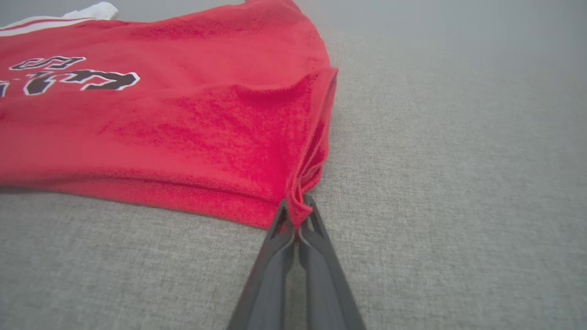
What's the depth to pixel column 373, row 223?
98 mm

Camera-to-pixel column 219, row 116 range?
128 mm

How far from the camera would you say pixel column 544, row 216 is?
100 mm

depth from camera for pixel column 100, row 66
166 mm

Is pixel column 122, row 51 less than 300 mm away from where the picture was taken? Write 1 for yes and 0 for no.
1

